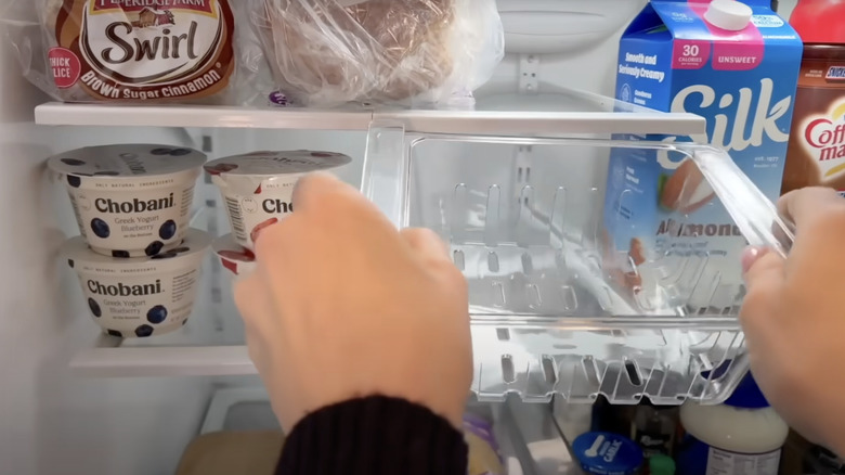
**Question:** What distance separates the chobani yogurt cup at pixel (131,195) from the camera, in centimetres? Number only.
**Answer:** 64.2

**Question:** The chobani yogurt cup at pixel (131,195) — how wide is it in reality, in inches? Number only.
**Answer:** 3.4

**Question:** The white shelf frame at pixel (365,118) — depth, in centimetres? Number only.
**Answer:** 61.9

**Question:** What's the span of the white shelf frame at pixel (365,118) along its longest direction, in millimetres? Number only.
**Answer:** 368

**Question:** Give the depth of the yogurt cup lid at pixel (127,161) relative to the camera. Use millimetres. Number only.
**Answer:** 673

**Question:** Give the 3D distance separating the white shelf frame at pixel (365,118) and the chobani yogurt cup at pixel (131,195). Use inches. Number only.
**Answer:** 5.7

